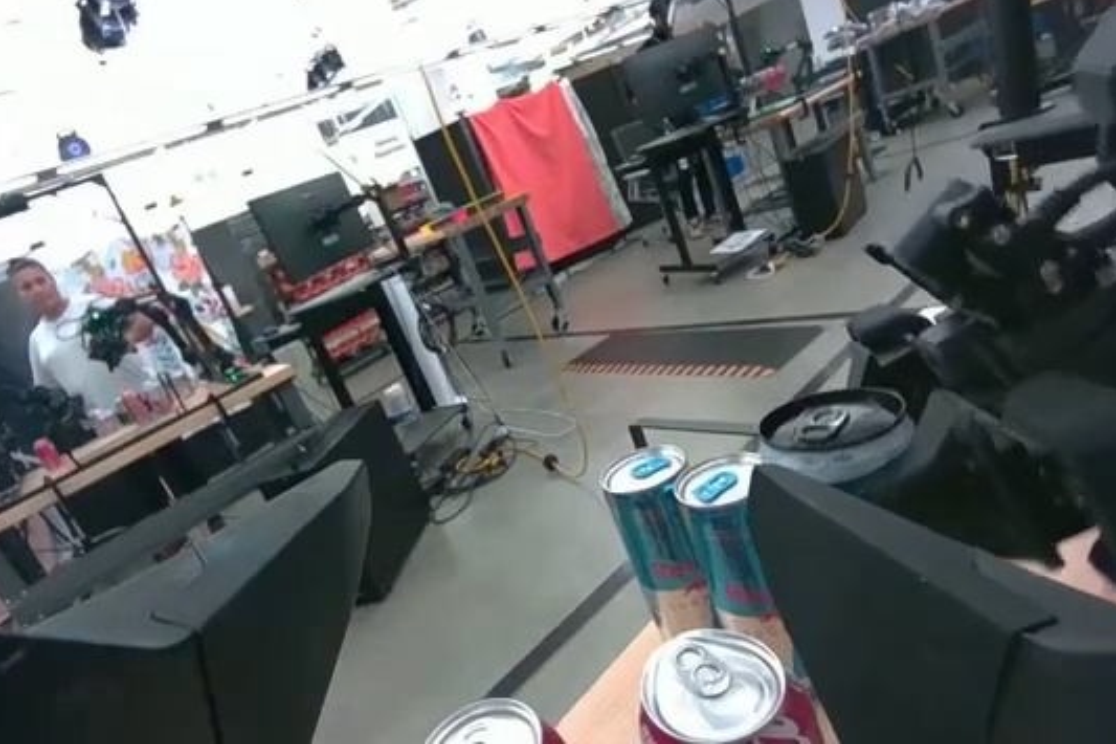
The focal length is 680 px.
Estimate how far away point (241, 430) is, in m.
2.94
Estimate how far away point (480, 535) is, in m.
2.55
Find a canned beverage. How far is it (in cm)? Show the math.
Location: (723, 698)
Opposite edges: (641, 686), (796, 686)
Size in the image = 796 - 641 = 155 px
Physical size: about 5.5 cm
Depth = focal length * physical size / size in the image = 680 * 5.5 / 155 = 24.1 cm
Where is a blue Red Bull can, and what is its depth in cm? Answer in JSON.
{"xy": [712, 489], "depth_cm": 34.8}
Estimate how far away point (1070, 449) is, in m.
0.18
